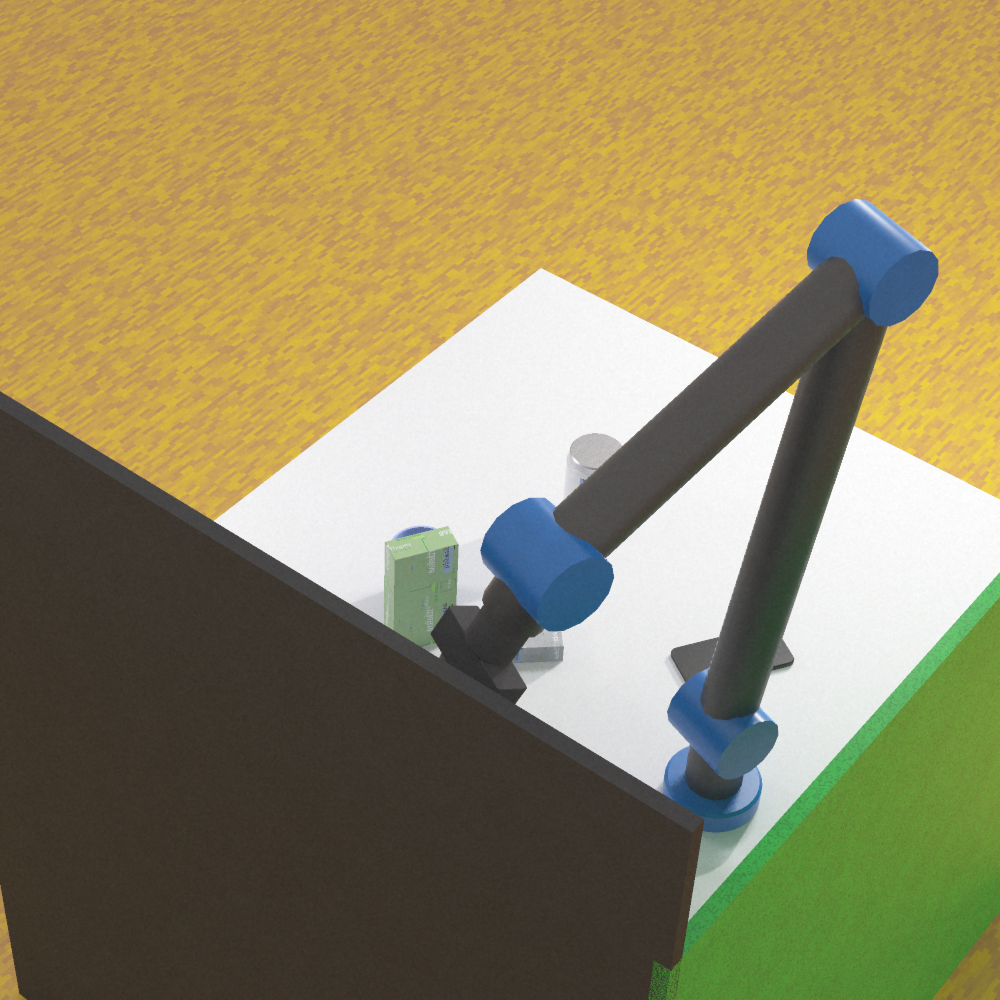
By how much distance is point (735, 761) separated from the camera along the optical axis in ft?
9.09

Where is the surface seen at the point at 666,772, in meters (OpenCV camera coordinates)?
(0.207, 0.339, 2.878)

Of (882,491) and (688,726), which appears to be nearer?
(688,726)

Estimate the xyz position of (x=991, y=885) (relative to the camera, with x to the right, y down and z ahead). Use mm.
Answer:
(729, 572, 3429)

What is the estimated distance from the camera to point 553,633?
10.002ft

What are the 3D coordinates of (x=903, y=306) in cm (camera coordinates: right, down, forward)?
(41.6, -20.0, 238.5)

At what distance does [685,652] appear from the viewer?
10.046 feet

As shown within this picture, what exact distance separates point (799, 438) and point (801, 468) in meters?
0.04

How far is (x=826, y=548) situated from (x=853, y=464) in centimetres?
18.5

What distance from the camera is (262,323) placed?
14.931ft

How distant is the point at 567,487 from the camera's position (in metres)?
3.19

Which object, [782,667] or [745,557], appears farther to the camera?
[782,667]

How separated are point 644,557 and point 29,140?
2.31m

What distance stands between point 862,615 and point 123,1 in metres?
2.94

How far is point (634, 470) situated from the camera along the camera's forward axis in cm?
229.6

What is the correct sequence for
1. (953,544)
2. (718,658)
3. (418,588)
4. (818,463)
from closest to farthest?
(818,463)
(718,658)
(418,588)
(953,544)

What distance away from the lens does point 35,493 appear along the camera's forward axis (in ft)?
8.37

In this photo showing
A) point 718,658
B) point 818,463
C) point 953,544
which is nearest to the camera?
point 818,463

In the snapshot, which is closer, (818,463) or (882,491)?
(818,463)

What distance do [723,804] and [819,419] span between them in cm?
59.1

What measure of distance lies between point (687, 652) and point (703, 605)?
0.10 metres

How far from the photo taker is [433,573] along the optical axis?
2.97 metres

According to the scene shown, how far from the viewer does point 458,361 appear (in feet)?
11.45
